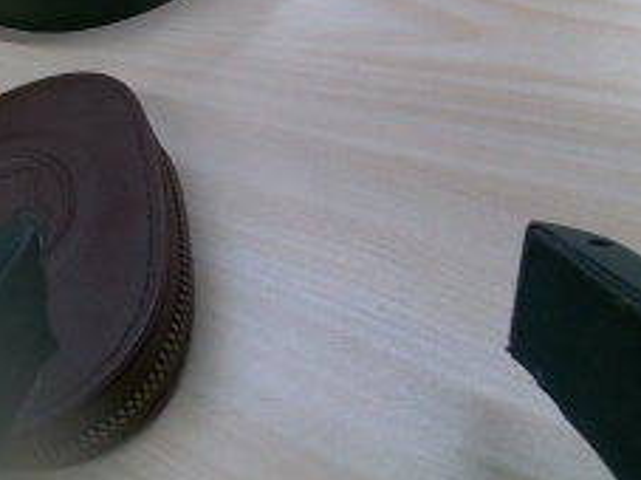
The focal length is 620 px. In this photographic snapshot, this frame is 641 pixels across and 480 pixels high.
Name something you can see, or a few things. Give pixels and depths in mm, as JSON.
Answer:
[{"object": "pouch", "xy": [55, 190], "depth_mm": 151}]

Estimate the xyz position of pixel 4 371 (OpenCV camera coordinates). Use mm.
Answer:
(-42, 18, 77)

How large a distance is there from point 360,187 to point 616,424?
0.100 meters

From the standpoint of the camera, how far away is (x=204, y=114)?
0.634 ft

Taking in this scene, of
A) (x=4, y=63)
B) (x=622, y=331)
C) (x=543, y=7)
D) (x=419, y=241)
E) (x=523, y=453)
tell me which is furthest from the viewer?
(x=4, y=63)

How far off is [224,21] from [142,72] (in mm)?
35

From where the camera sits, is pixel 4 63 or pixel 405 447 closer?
pixel 405 447

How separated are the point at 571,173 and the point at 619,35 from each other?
0.051m

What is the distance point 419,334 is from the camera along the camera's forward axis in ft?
0.495

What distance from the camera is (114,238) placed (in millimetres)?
141

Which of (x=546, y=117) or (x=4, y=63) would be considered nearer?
(x=546, y=117)

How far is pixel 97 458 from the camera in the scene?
0.144 metres

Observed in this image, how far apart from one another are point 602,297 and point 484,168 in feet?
0.302

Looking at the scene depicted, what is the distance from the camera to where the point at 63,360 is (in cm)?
12.8

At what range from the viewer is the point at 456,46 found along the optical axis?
193mm

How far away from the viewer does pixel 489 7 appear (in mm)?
199

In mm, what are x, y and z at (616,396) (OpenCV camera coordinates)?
(36, 19, 83)

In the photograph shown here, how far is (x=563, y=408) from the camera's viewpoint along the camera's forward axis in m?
0.095
